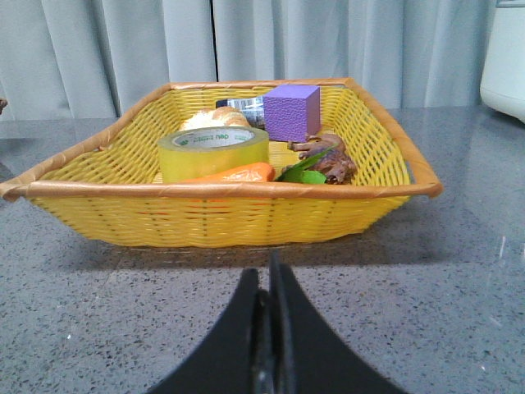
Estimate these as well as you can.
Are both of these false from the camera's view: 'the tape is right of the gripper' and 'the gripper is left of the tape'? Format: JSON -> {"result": "yes"}
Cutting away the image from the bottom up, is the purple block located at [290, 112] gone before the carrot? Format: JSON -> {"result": "no"}
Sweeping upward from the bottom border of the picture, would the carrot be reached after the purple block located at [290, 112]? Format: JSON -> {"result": "no"}
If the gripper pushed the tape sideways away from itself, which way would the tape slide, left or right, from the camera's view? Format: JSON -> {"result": "left"}
